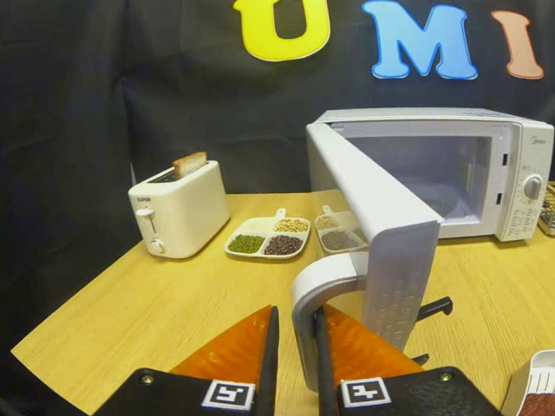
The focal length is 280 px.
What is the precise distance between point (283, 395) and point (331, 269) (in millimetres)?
209

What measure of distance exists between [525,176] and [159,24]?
1.099m

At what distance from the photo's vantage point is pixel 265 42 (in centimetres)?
71.5

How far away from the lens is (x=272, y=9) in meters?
0.662

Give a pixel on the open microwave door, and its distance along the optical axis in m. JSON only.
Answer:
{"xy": [384, 220], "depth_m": 0.106}

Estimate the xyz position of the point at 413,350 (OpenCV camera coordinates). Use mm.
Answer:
(143, 180, 245)

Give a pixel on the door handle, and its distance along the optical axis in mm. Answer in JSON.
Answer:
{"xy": [305, 292], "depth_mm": 126}

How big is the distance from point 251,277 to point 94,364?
306 mm

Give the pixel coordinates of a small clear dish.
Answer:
(338, 230)

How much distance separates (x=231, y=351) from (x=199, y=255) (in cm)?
46.1

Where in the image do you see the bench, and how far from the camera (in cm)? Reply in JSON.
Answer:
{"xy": [150, 315], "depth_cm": 37.5}

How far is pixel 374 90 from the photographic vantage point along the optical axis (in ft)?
2.347

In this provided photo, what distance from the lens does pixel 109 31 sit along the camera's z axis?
0.640 metres

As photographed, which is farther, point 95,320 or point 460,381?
point 95,320

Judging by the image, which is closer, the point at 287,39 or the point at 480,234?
the point at 480,234

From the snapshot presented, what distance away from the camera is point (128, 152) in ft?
2.846

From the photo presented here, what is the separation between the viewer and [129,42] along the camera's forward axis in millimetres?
720

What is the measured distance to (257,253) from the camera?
1.661 ft

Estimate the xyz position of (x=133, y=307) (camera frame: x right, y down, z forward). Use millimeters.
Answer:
(-236, 187, 395)

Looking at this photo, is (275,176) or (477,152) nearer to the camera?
(477,152)

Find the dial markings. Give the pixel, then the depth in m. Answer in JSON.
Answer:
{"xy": [532, 187], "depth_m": 0.312}

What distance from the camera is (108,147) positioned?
78.4 centimetres
